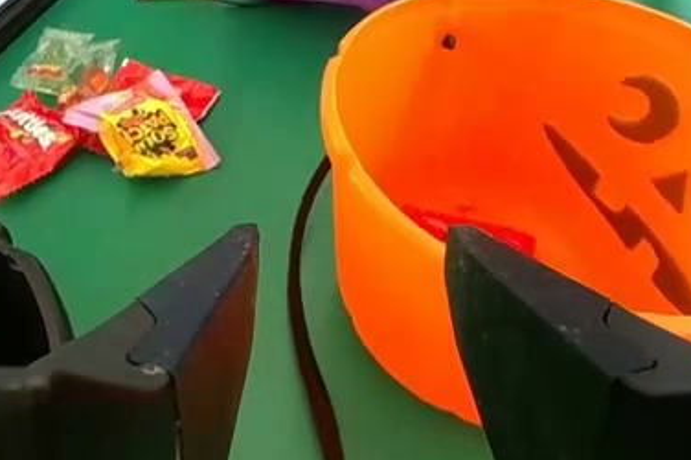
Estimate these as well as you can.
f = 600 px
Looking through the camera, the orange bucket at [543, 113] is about 30.5 centimetres away.
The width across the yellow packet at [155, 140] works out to 6.3 centimetres.
